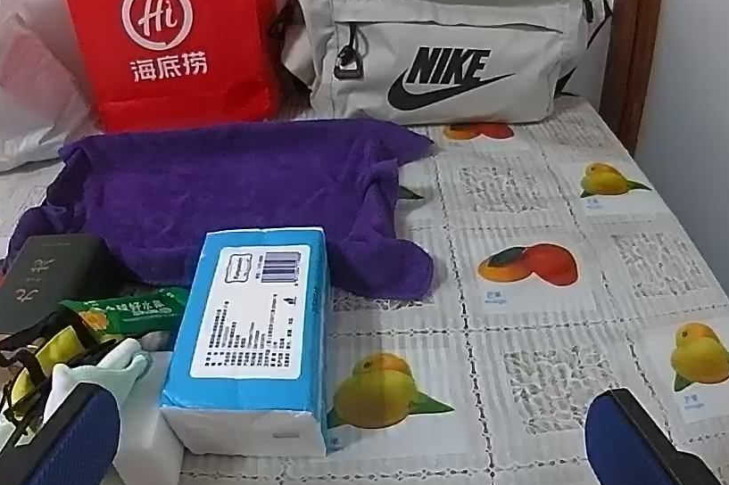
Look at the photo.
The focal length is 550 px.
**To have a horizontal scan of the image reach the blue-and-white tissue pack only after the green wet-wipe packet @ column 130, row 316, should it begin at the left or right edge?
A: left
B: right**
A

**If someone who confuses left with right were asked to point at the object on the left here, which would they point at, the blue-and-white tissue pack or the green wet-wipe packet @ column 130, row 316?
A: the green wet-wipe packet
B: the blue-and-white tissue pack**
B

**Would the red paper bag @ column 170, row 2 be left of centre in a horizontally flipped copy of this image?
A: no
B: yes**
A

